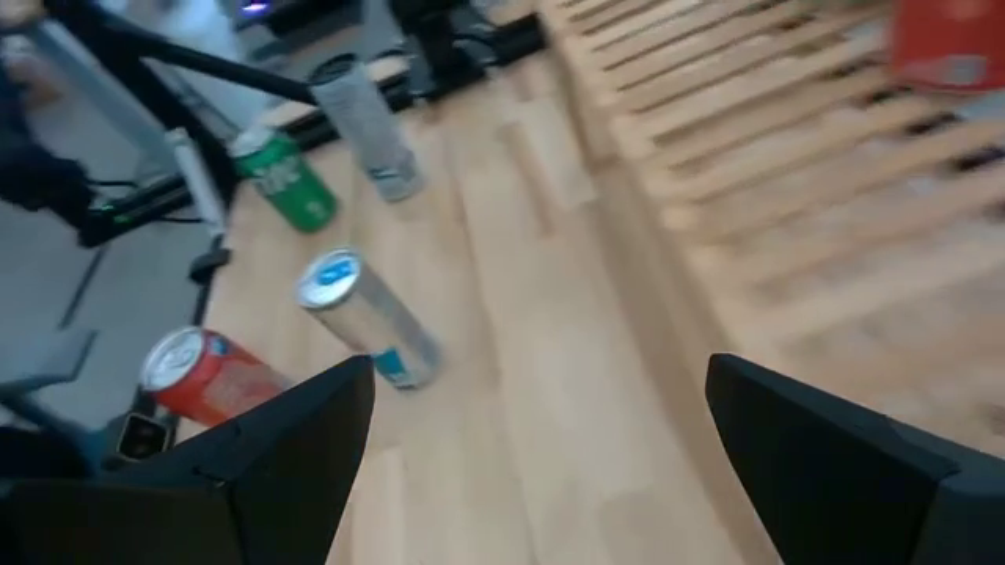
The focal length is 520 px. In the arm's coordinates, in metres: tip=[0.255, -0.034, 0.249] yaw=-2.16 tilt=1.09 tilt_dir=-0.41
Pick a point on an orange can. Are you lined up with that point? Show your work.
Orange can: at (947, 38)
Going straight down, the gripper lands: below the picture
Error right in the picture ≈ 0.163 m
Error up in the picture ≈ 0.154 m
Picture right, in the arm's axes = (cos(yaw), sin(yaw)) = (cos(-2.16), sin(-2.16)) = (-0.556, -0.831)
Picture up, in the arm's axes = (-sin(yaw), cos(yaw)) = (0.831, -0.556)
Move = error right × picture right + error up × picture up = 0.163 × (-0.556, -0.831) + 0.154 × (0.831, -0.556) = (0.037, -0.221) m
New position = tip + move = (0.255, -0.034) + (0.037, -0.221) = (0.292, -0.255) m
Length of the move = √(0.037² + (-0.221)²) = 0.224 m
Lined up (within 0.02 m)? 0.224 ≥ 0.02, so no
